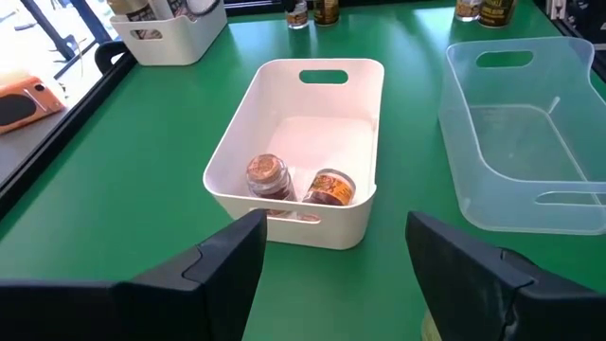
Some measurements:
<question>Camera distance of the white rectangular plastic bin near (238, 142)?</question>
<answer>0.294 meters</answer>
<question>Tell me if the surface at (127, 254) is farther away than the surface at (25, 96). (yes/no)</question>
<answer>no</answer>
<question>Give me the depth of the surface at (501, 150).</question>
<answer>0.334 meters</answer>
